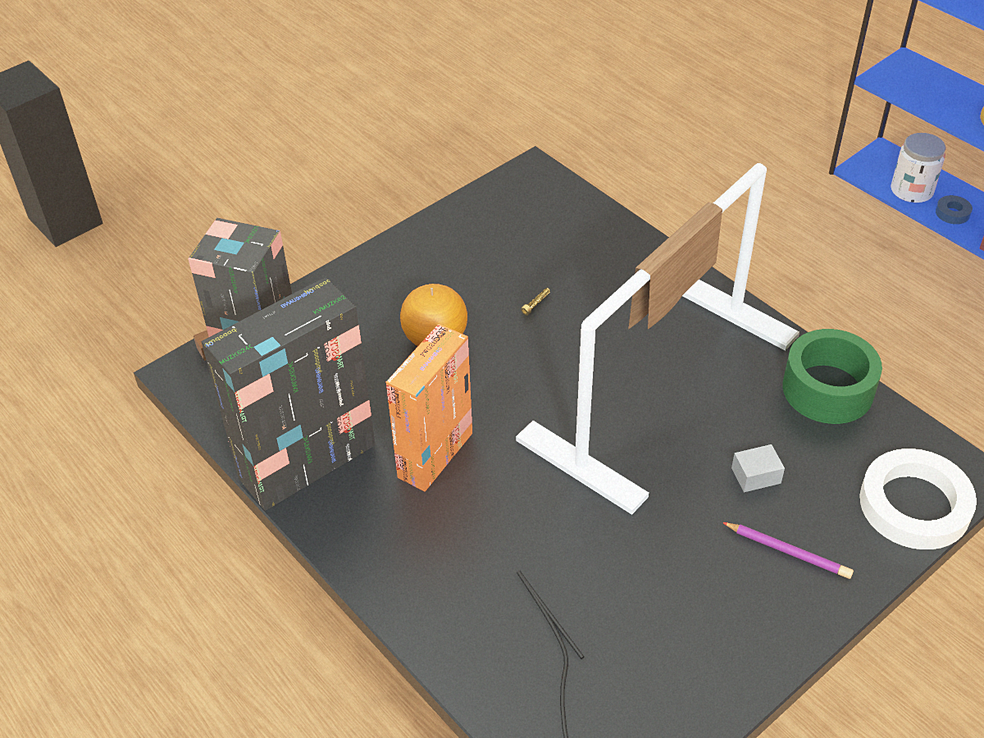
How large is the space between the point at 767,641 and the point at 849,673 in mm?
764

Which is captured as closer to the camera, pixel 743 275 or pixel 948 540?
pixel 948 540

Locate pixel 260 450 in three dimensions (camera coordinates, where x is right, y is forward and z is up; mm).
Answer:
(-238, 1302, -84)

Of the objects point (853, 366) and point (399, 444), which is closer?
point (399, 444)

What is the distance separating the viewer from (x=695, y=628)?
1.262m

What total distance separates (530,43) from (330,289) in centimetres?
197.0

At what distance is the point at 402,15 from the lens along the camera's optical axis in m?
3.188

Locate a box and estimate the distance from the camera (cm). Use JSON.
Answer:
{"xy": [430, 406], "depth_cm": 130.6}

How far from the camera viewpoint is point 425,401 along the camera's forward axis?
1.291 m

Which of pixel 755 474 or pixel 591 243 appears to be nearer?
pixel 755 474

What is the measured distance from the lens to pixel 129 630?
6.599 ft

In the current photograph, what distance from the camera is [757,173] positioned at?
137.5 cm

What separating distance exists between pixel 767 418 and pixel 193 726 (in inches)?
39.62

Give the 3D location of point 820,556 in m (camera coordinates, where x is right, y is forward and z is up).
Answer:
(0.341, 1.316, -0.194)

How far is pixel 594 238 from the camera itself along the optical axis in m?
1.655

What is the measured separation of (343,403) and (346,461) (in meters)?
0.092

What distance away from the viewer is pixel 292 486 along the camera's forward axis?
1373 millimetres

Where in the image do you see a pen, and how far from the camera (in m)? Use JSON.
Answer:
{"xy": [791, 550], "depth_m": 1.311}

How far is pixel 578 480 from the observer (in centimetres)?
138.6
